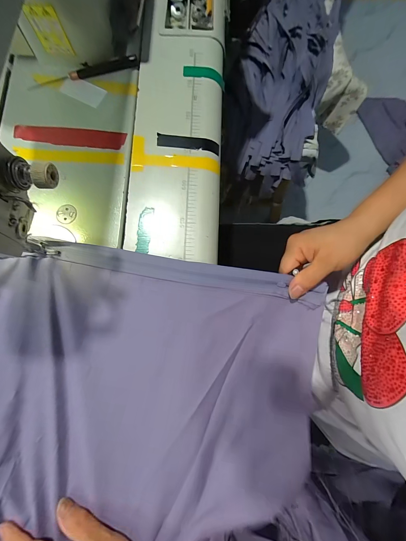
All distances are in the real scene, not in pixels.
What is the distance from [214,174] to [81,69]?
23.6cm

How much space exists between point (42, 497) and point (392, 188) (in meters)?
0.500

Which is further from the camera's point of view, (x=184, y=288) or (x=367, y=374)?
(x=184, y=288)

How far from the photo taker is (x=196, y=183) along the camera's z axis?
31.5cm

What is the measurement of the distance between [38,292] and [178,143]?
0.250 meters

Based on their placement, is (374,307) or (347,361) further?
(347,361)

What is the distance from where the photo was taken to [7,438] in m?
0.258

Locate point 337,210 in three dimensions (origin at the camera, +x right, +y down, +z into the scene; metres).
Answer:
(0.619, -0.278, 1.174)

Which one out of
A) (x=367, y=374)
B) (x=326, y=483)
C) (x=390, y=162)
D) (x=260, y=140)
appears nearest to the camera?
(x=367, y=374)

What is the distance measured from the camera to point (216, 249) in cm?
30.4

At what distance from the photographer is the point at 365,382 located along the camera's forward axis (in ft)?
0.712

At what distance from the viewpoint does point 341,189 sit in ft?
3.747

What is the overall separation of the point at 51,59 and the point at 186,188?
0.263 meters

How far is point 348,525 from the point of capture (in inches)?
16.45

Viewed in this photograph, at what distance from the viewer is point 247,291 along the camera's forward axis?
30.0 centimetres

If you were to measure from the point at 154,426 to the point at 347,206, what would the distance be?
4.056ft

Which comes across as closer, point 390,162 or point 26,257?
point 26,257

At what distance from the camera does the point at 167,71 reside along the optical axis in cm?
34.8

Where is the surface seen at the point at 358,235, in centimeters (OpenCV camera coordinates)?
(17.0, -3.8, 27.8)

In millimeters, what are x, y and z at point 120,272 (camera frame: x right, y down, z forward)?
(-96, 2, 293)

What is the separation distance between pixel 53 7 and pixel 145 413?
1.506ft

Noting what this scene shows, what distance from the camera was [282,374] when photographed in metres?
0.271

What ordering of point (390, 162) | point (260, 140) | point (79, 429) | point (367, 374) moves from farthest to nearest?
point (390, 162)
point (260, 140)
point (79, 429)
point (367, 374)
